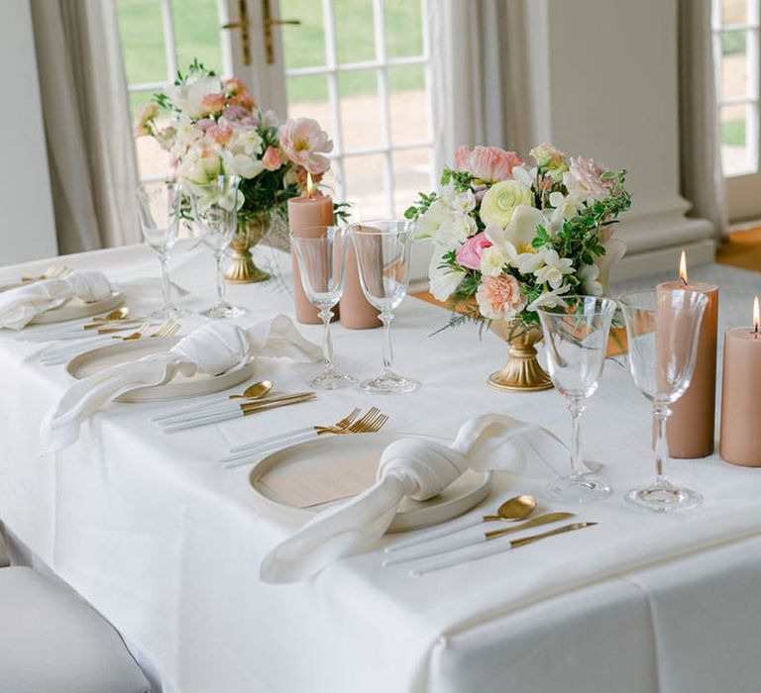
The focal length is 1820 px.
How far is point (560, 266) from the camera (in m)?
2.144
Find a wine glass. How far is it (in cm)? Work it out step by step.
Position in the image: (662, 374)
Edge pixels: (662, 291), (662, 511)
Span in the image = 511 − 291 = 220 px
Actual span ≈ 22.2 cm
Distance = focal length × actual span ÷ span in the image = 1820 × 22.2 ÷ 220 = 183.7 cm
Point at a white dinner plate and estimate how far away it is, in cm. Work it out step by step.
Position in the image: (368, 456)
Edge pixels: (251, 470), (487, 494)
Span in the image = √((487 − 251)² + (494 − 470)²) = 237 px
Actual span ≈ 24.8 cm
Distance = focal length × actual span ÷ span in the image = 1820 × 24.8 ÷ 237 = 190.4 cm
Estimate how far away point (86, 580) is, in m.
2.236
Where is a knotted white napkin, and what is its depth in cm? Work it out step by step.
Position in the image: (418, 485)
Edge pixels: (261, 568), (540, 426)
Span in the image = √((540 − 261)² + (568 − 426)²) = 313 px
Actual span ≈ 31.3 cm
Distance = focal length × actual span ÷ span in the image = 1820 × 31.3 ÷ 313 = 182.0 cm
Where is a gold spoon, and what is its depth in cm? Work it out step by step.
Position in the image: (502, 515)
Edge pixels: (385, 550), (534, 503)
Span in the image = √((534 − 385)² + (550 − 503)²) = 156 px
Actual span ≈ 15.7 cm
Distance = focal length × actual span ÷ span in the image = 1820 × 15.7 ÷ 156 = 183.2 cm
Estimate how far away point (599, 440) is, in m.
2.061
